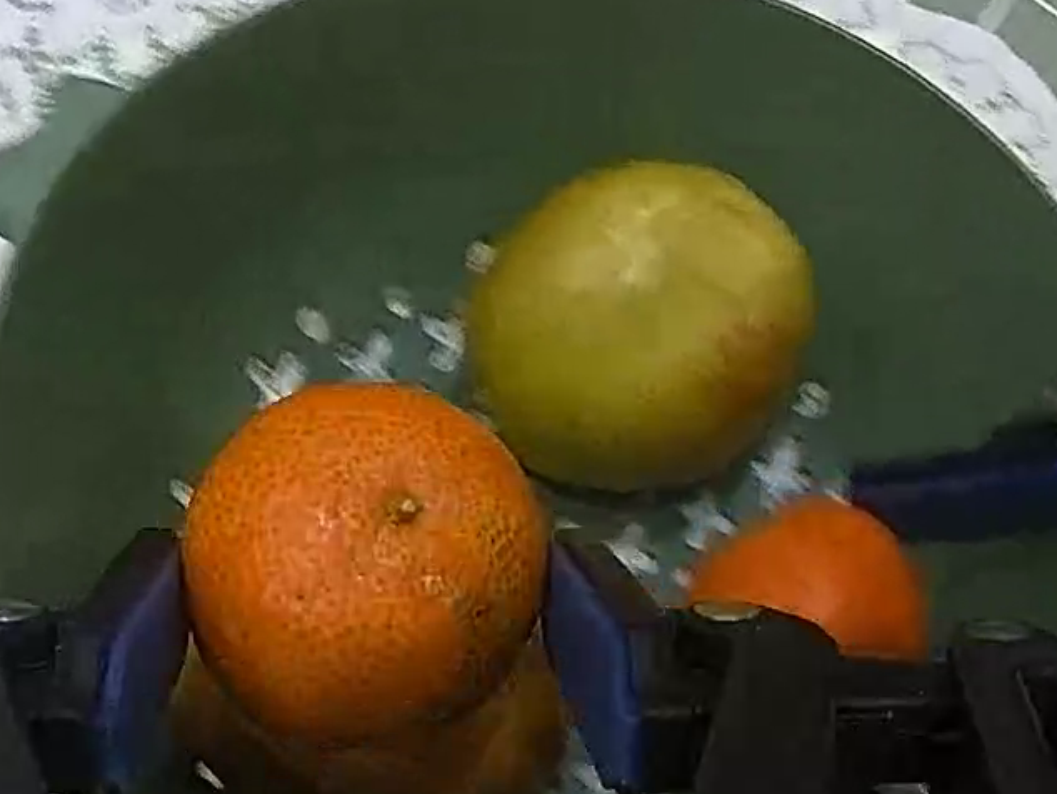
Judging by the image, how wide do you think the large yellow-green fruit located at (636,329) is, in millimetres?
In reality, the large yellow-green fruit located at (636,329) is 67 millimetres wide.
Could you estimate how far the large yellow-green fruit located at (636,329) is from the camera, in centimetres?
Seen from the camera, the large yellow-green fruit located at (636,329) lies at a depth of 21.9 centimetres.
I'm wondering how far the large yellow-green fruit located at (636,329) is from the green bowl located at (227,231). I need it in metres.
A straight line from the green bowl located at (227,231) to the large yellow-green fruit located at (636,329) would be 0.077 metres long.
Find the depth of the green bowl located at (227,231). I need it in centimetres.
From the lens, the green bowl located at (227,231) is about 23.1 centimetres away.
